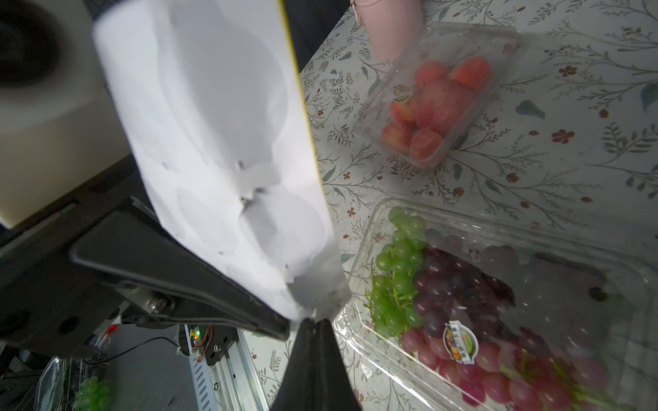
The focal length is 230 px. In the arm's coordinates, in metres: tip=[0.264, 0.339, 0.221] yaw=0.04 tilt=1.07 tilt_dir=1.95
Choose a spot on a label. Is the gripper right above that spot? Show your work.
Label: pixel (460, 340)
Going straight down, the gripper lands at: (320, 333)
Error right in the image ≈ 0.044 m
Error up in the image ≈ -0.003 m
Image right, in the arm's axes = (cos(yaw), sin(yaw)) = (cos(0.04), sin(0.04)) = (0.999, 0.040)
Image up, in the arm's axes = (-sin(yaw), cos(yaw)) = (-0.040, 0.999)
Move = error right × image right + error up × image up = 0.044 × (0.999, 0.040) + (-0.003) × (-0.040, 0.999) = (0.044, -0.001) m
Target = tip + move = (0.264, 0.339) + (0.044, -0.001) = (0.308, 0.338) m
Length of the move = √(0.044² + (-0.001)²) = 0.044 m
Lined up (within 0.02 m)? 0.044 ≥ 0.02, so no
